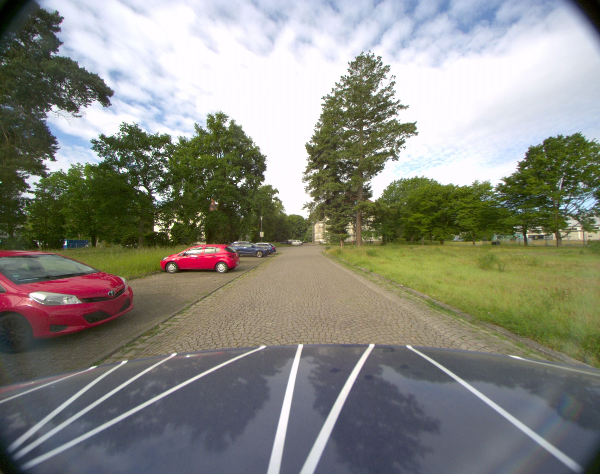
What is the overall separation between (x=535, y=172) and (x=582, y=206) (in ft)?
17.3

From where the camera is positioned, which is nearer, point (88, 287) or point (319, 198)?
point (88, 287)

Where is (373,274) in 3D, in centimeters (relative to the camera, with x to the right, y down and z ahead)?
(333, 163, 970)

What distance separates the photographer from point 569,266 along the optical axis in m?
10.6

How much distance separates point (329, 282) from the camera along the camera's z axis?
8363 mm

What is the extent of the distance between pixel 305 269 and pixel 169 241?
35719 mm

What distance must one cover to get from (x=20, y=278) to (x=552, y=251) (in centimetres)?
3072

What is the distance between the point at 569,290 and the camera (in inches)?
249

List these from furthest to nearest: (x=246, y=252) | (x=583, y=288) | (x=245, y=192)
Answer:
(x=245, y=192)
(x=246, y=252)
(x=583, y=288)

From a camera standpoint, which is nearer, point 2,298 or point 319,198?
point 2,298

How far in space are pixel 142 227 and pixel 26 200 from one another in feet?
90.9

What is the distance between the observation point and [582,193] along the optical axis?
20546 millimetres

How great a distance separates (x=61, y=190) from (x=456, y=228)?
239 feet

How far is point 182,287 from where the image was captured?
824 cm

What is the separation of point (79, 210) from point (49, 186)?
7170 mm

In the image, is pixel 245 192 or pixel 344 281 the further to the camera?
pixel 245 192

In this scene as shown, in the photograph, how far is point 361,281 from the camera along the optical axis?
28.1 feet

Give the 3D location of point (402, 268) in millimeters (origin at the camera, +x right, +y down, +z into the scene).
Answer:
(5249, 1511, 10900)

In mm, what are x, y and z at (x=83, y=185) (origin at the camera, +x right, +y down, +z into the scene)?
(-38327, -9536, 37066)

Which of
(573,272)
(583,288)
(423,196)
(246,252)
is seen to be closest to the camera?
(583,288)

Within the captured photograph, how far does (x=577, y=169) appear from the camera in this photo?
19.0m

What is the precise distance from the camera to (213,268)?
10670mm

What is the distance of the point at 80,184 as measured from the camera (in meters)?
37.0
